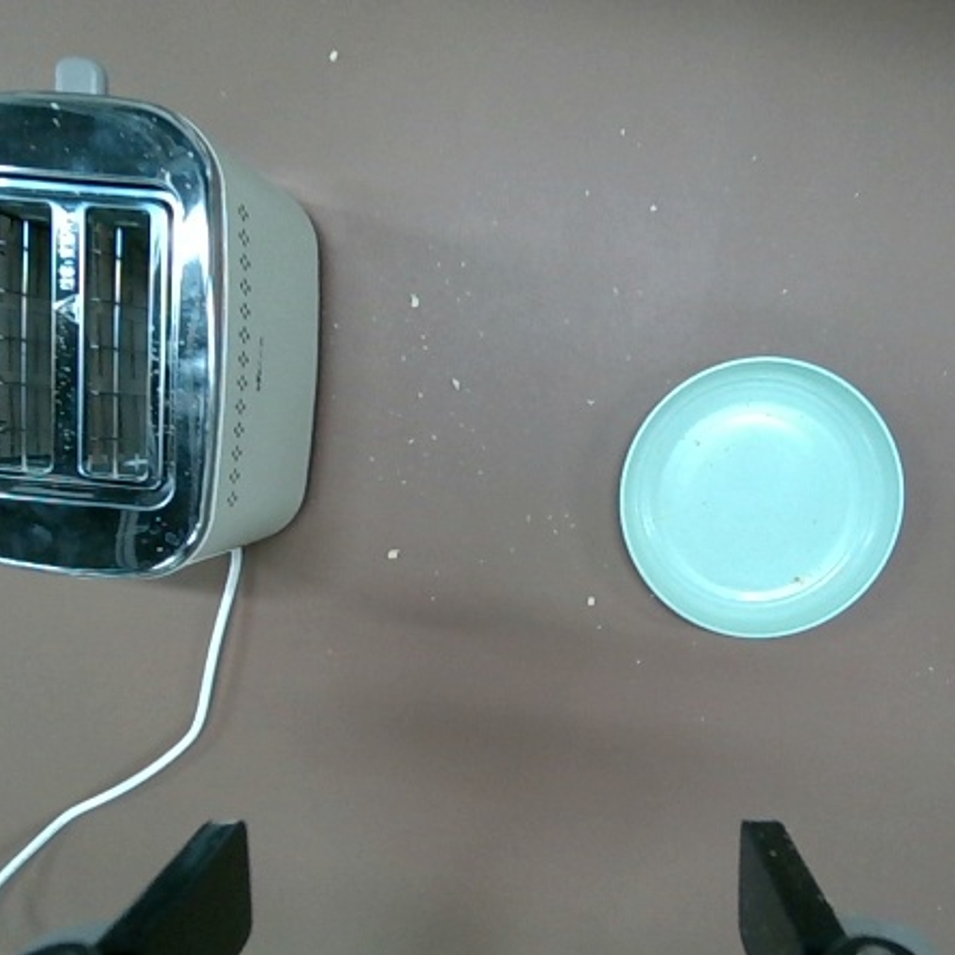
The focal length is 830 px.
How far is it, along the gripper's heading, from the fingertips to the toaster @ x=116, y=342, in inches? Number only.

11.4

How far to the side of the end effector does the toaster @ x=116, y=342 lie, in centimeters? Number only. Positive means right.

-22.2

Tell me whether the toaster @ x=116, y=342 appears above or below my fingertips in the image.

above

